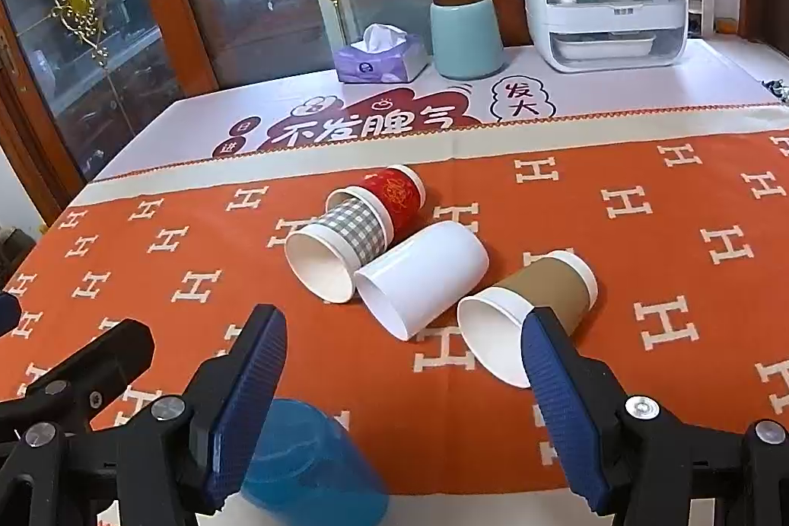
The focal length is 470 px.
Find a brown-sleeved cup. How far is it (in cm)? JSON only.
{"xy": [558, 282], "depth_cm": 29.6}
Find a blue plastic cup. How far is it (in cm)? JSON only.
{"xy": [308, 473], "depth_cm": 18.3}
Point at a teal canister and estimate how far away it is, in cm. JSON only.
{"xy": [465, 30], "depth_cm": 66.5}
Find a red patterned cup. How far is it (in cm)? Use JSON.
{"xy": [397, 185], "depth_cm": 42.6}
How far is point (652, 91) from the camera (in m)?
0.587
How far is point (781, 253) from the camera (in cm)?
32.0
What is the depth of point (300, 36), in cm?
88.6
